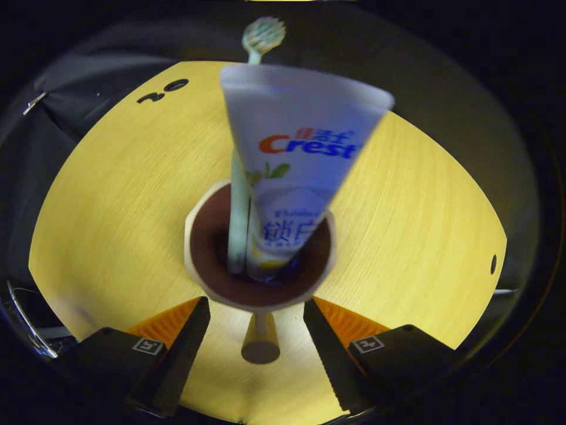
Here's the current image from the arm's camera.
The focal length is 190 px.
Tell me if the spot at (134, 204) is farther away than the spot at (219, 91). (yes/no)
no
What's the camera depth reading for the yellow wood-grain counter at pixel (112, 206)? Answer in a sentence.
Relative to the camera, the yellow wood-grain counter at pixel (112, 206) sits at a depth of 0.187 m.
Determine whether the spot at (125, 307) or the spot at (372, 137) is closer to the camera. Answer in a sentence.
Of the spot at (125, 307) and the spot at (372, 137), the camera is closer to the spot at (125, 307).
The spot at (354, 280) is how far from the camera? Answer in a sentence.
From the look of it, the spot at (354, 280) is 0.197 m from the camera.
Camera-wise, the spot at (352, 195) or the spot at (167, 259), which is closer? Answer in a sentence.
Between the spot at (352, 195) and the spot at (167, 259), the lens is nearest to the spot at (167, 259).
